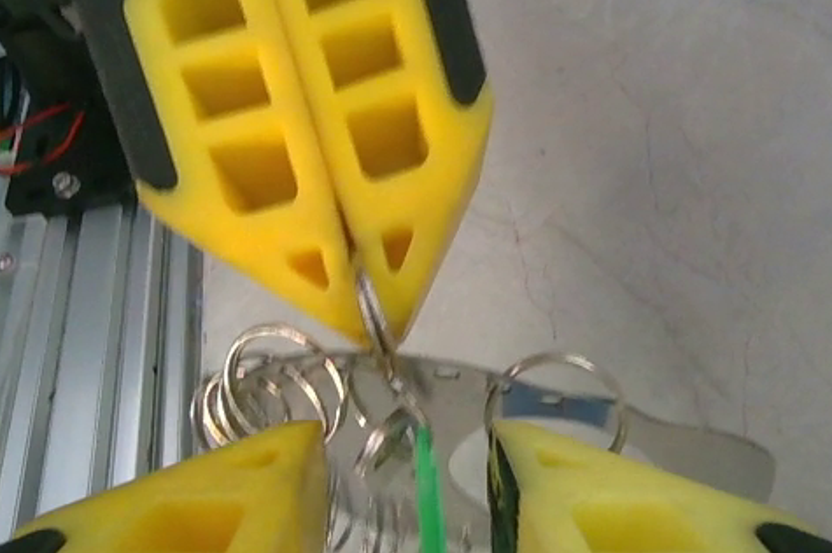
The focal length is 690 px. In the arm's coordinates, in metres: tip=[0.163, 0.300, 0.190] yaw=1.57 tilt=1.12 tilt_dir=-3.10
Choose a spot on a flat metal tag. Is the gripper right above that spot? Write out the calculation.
Flat metal tag: pixel (687, 452)
Where the gripper would land: below the picture
Error right in the picture ≈ 0.093 m
Error up in the picture ≈ 0.053 m
Picture right, in the arm's axes = (cos(yaw), sin(yaw)) = (cos(1.57), sin(1.57)) = (0.001, 1.000)
Picture up, in the arm's axes = (-sin(yaw), cos(yaw)) = (-1.000, 0.001)
Move = error right × picture right + error up × picture up = 0.093 × (0.001, 1.000) + 0.053 × (-1.000, 0.001) = (-0.053, 0.093) m
New position = tip + move = (0.163, 0.300) + (-0.053, 0.093) = (0.110, 0.393) m
Distance to move = √((-0.053)² + 0.093²) = 0.107 m
Lined up (within 0.02 m)? 0.107 ≥ 0.02, so no
